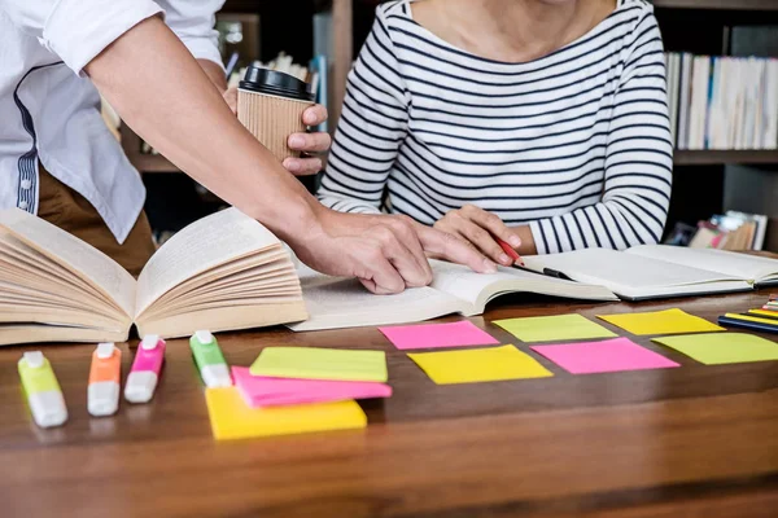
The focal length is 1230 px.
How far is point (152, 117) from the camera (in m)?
0.827
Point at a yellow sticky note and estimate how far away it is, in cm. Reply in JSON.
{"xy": [276, 417], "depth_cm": 61.7}
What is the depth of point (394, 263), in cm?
86.3
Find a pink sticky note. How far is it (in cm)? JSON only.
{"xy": [301, 390], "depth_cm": 63.0}
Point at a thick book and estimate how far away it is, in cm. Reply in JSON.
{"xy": [425, 299], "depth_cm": 83.5}
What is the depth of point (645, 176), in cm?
120.7
